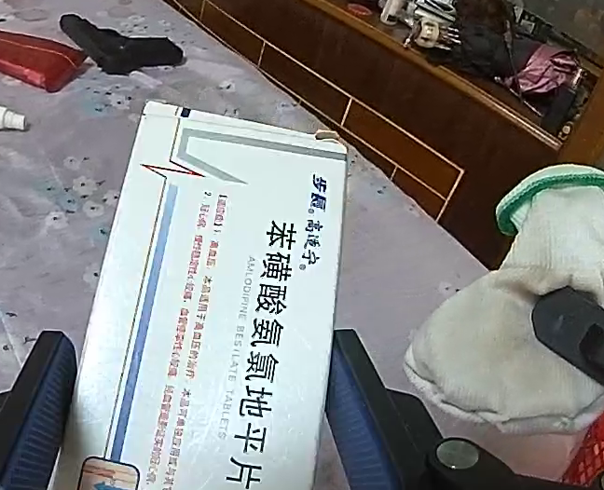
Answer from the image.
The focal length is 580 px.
Depth to the point at [270, 64], please. Reply in plain English.
Answer:
939 millimeters from the camera.
the depth at the point at [231, 21]? Reply in plain English.
Answer:
About 988 millimeters.
Figure out whether the point at [404, 131] or the point at [254, 169] is nearer the camera. Reply in plain English.
Answer:
The point at [254, 169] is nearer the lens.
depth of the point at [348, 277]
Reply in plain English.
Answer:
Maybe 491 millimeters.
Find the distance between the point at [601, 167] and the camera. Reply in plain English.
Answer:
About 666 millimeters from the camera.
Please report the distance between the lens and the point at [384, 60]. Reply in plain English.
Answer:
The point at [384, 60] sits about 784 millimeters away.
